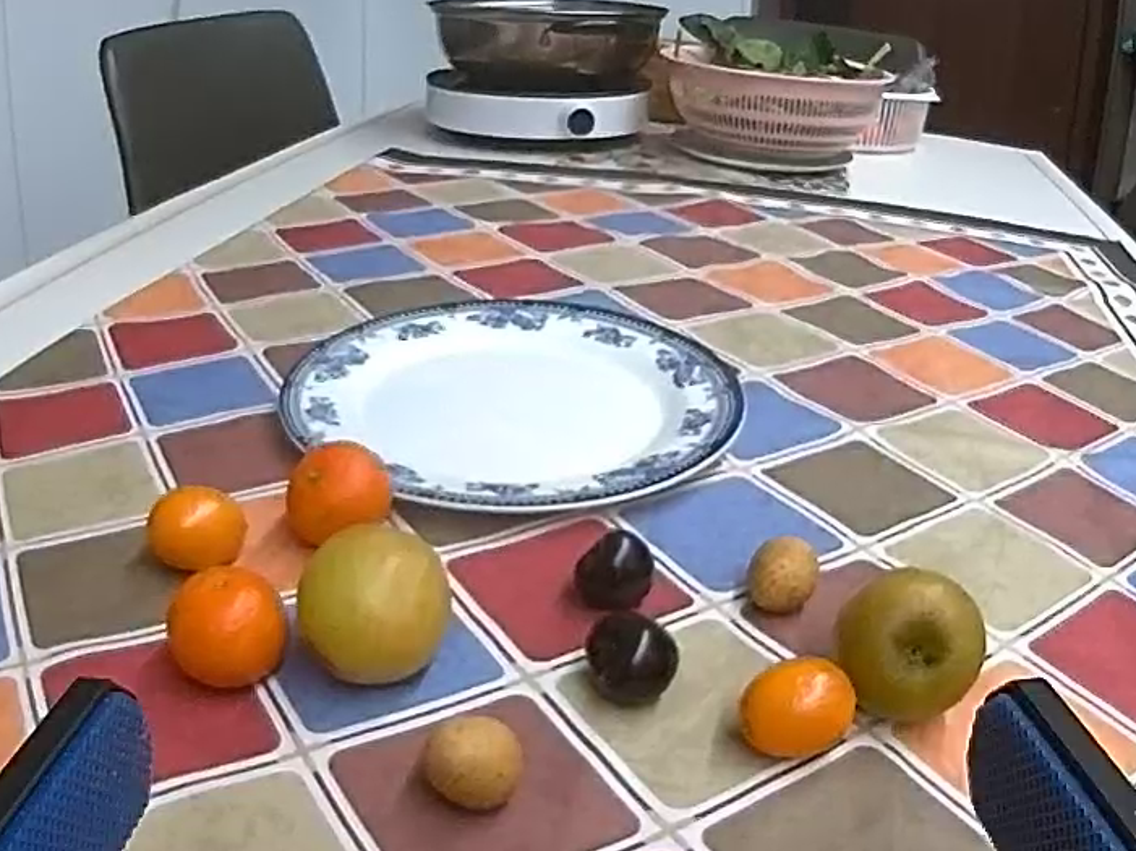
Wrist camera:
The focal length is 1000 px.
**Question:** If y increases upward from the bottom of the image, is the y of the yellow pear minus the y of the small tan fruit at x=470, y=757 negative or positive?
**Answer:** positive

**Question:** Which way should the yellow pear slide to reach the nearer side edge of the photo, right or left?
**Answer:** left

**Question:** To have a horizontal scan of the image reach the green apple before the small tan fruit at x=470, y=757, should it begin at the right or left edge?
**Answer:** right

**Question:** Scanning the photo from top to bottom, which of the small tan fruit at x=470, y=757 or the yellow pear would you reach last?
**Answer:** the small tan fruit

**Question:** Reading the picture like a line of English text, which of the green apple or the yellow pear would you reach first?
**Answer:** the yellow pear

